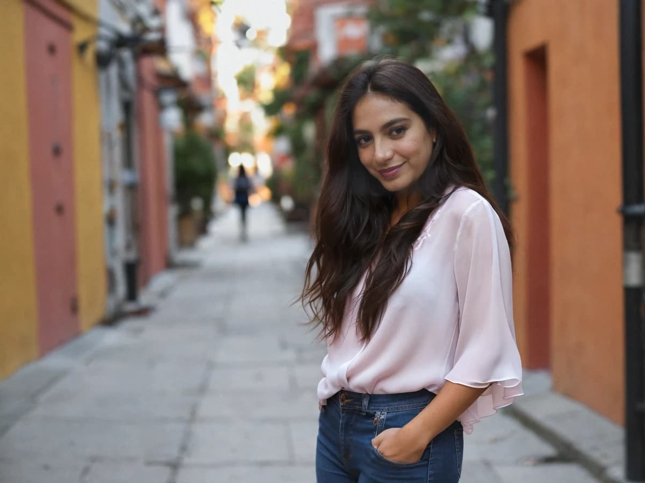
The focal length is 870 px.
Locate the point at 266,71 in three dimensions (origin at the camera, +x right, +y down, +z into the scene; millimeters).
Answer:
(-1552, -4738, 24172)

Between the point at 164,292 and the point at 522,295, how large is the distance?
22.6 ft

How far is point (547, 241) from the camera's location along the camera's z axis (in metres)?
6.75

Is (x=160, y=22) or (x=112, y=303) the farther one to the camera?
(x=160, y=22)

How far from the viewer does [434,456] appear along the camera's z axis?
1915 millimetres

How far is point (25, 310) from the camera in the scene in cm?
685

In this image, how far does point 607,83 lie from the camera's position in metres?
5.16

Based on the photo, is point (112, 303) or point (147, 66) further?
point (147, 66)

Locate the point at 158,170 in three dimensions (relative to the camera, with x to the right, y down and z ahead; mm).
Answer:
(-2974, -1286, 15696)

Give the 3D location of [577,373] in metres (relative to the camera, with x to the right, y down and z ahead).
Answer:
(1.68, 0.87, 5.71)

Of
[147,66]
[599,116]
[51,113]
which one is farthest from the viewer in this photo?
[147,66]

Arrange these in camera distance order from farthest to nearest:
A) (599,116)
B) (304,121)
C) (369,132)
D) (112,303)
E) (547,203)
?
(304,121) > (112,303) > (547,203) > (599,116) > (369,132)

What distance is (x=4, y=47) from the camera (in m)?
6.55

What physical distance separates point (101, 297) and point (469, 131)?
14.9ft

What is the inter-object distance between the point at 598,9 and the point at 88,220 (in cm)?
602

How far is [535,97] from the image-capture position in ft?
22.1

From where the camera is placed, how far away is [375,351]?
6.37 ft

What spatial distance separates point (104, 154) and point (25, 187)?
3.25 metres

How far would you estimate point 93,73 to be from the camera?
32.5ft

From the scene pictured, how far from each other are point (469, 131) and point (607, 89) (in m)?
4.55

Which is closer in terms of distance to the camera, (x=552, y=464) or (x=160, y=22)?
(x=552, y=464)

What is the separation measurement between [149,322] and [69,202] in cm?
191

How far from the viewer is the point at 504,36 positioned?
23.0 feet
